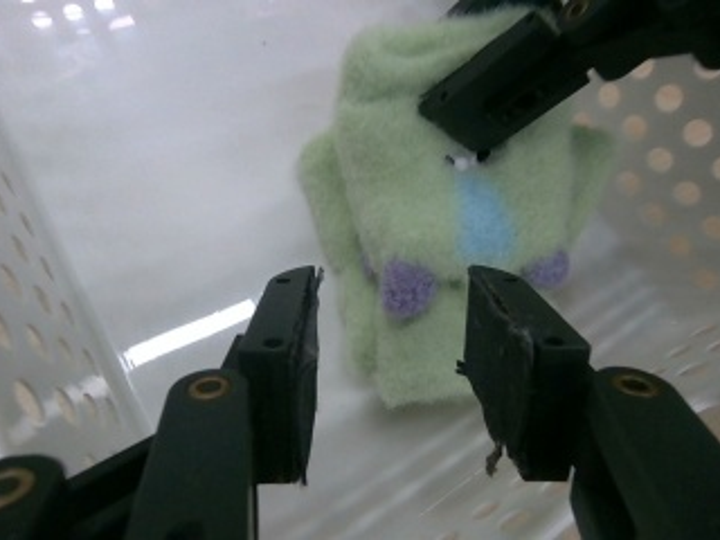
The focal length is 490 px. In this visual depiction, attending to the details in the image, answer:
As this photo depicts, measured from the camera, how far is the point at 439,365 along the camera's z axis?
141mm

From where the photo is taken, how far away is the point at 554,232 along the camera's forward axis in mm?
146

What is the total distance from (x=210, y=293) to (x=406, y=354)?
0.239ft

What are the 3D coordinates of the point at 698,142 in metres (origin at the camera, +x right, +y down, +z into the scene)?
(0.114, -0.043, 0.164)

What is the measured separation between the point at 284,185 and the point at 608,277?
0.448ft

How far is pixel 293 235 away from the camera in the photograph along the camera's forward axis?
0.182 metres

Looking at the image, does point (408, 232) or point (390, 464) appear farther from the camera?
point (390, 464)

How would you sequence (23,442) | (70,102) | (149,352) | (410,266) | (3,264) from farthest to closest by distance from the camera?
(70,102)
(149,352)
(410,266)
(3,264)
(23,442)

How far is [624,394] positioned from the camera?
0.065m

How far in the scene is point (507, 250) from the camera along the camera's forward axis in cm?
14.4

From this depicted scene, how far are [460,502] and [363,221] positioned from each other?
0.097 metres

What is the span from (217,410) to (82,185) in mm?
145

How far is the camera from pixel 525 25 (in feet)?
0.380

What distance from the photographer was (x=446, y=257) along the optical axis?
5.43 inches

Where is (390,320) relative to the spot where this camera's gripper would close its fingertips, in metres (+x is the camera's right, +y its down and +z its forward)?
(0.000, 0.007, 0.026)

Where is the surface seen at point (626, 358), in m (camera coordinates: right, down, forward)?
(0.104, 0.035, 0.190)

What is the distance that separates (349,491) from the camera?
15.6 centimetres

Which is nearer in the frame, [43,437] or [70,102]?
[43,437]

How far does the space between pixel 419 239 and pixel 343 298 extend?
4.5 cm

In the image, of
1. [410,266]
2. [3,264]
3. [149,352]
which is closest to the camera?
[3,264]

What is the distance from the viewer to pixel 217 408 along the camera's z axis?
2.49 inches

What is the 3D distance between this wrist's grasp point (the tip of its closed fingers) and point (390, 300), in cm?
2.3

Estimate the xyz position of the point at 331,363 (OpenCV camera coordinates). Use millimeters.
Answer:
(-10, 32, 168)

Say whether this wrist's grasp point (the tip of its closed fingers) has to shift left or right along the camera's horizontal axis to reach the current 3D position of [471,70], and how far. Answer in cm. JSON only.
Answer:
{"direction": "right", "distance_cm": 2.0}

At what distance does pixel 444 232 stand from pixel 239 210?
0.082m

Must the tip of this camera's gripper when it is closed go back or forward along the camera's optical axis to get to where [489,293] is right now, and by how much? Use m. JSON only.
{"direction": "back", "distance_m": 0.026}
